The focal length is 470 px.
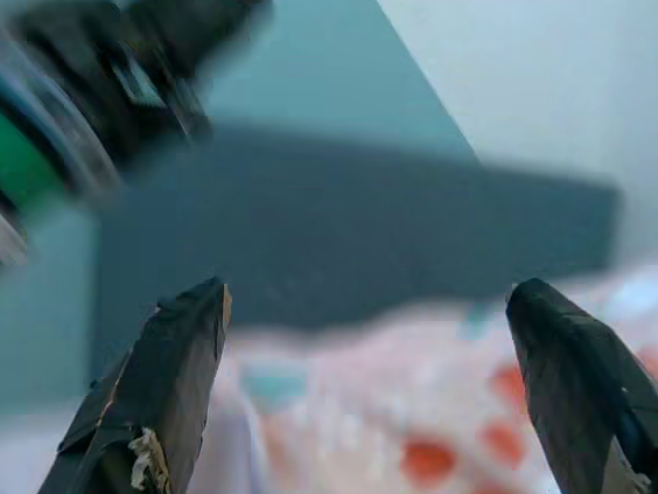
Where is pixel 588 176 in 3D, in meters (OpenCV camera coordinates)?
(0.453, -0.122, 0.825)

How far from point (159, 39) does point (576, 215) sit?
81.1 cm

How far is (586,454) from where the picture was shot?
2.98 inches

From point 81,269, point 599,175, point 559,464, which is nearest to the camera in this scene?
point 559,464

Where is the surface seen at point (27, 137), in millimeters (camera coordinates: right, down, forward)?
(-100, -36, 155)

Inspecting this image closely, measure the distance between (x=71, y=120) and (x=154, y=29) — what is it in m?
0.046

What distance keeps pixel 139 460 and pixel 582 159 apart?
87.0 cm

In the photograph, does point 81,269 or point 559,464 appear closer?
point 559,464

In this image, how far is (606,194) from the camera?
2.741ft

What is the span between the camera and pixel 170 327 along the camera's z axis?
8.2 centimetres

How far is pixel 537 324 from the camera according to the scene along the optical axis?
0.094 metres

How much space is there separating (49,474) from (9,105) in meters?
0.135

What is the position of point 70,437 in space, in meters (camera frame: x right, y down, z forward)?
(-0.035, 0.026, 0.065)

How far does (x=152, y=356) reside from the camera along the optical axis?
76 mm

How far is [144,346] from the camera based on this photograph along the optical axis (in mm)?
77

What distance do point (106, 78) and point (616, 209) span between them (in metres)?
0.897

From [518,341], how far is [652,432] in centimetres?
4.2

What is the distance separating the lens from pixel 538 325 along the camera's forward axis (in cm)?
9.3

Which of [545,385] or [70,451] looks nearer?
[70,451]

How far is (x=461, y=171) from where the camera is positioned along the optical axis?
74.6cm

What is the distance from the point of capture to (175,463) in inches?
2.91

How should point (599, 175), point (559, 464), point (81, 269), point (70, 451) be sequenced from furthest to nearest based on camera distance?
point (599, 175), point (81, 269), point (559, 464), point (70, 451)

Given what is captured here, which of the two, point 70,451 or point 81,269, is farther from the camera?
point 81,269
